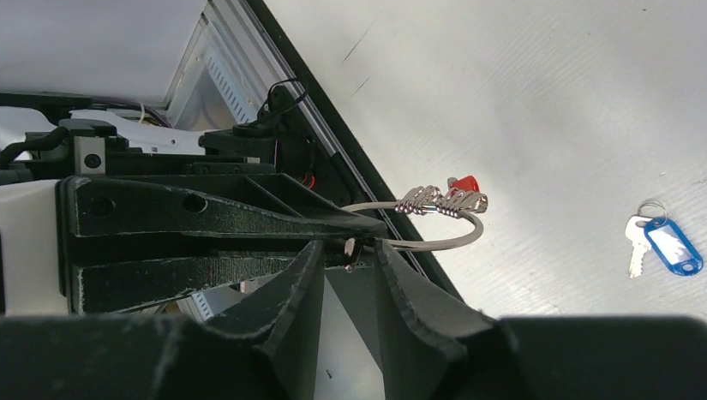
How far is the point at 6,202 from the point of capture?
0.136 metres

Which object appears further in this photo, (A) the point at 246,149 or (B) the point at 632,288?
(A) the point at 246,149

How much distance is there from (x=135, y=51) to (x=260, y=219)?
1.880 ft

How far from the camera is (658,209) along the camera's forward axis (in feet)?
0.955

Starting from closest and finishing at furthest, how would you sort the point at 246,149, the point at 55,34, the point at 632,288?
the point at 632,288 < the point at 246,149 < the point at 55,34

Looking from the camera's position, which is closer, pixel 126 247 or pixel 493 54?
pixel 126 247

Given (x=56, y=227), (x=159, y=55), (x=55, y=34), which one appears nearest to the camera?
(x=56, y=227)

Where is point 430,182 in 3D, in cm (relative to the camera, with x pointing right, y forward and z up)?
(8.3, 40.3, 1.9)

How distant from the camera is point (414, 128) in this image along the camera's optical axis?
0.404 metres

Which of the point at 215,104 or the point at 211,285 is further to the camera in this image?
the point at 215,104

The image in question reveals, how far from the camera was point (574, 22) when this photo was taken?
0.304 m

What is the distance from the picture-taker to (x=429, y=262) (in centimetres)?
42.4

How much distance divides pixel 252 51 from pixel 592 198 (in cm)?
46.9

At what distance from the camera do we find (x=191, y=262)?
0.155 m

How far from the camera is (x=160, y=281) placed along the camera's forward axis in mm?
152

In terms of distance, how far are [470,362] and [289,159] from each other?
0.450 metres

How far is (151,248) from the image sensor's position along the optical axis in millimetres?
151

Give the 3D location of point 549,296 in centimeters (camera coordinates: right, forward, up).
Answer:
(18.6, 34.9, -9.2)

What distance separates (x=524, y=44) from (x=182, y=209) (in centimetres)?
31.8

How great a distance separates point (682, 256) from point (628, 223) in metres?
0.041

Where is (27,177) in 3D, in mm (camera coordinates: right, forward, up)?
(-183, 204, 12)

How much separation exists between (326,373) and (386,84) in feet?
1.378

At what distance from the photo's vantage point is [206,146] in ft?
1.294
